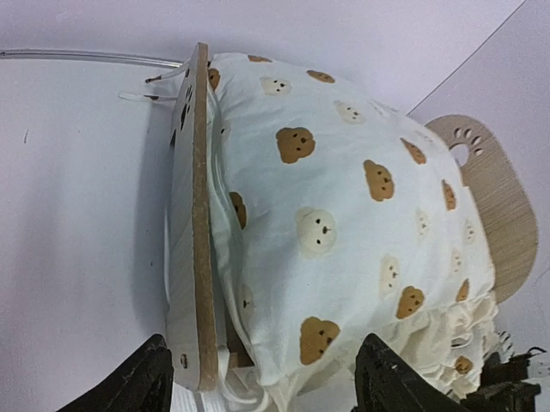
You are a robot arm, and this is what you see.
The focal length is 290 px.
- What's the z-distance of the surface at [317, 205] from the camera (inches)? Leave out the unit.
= 8.6
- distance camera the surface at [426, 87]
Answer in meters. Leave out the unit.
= 0.809
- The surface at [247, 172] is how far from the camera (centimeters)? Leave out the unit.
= 22.9
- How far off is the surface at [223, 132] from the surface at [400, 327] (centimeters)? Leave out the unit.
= 26.3
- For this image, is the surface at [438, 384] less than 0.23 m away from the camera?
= nope
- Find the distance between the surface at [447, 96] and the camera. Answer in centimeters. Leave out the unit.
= 78.9
